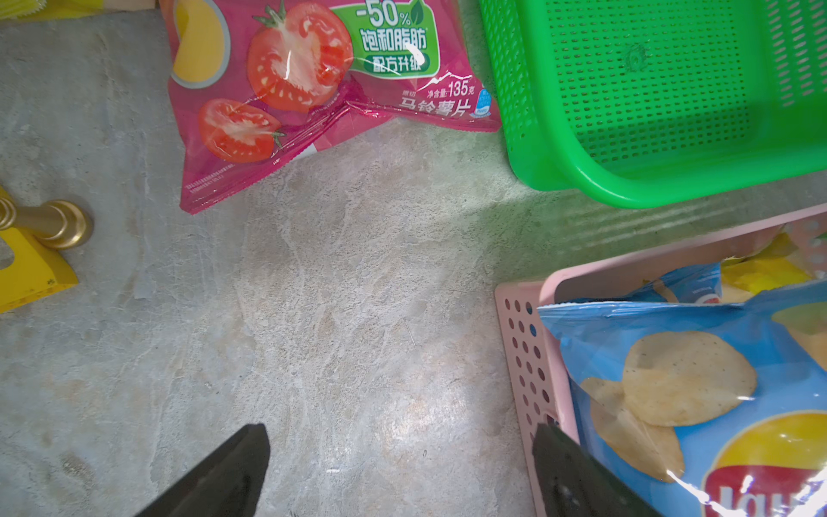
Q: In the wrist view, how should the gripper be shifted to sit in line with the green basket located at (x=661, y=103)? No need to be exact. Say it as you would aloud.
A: Right: twenty-six centimetres and up: ten centimetres.
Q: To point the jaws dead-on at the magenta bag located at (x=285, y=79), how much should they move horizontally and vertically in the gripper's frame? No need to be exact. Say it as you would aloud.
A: Left: six centimetres and up: ten centimetres.
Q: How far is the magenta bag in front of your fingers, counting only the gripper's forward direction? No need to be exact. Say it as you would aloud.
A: Eleven centimetres.
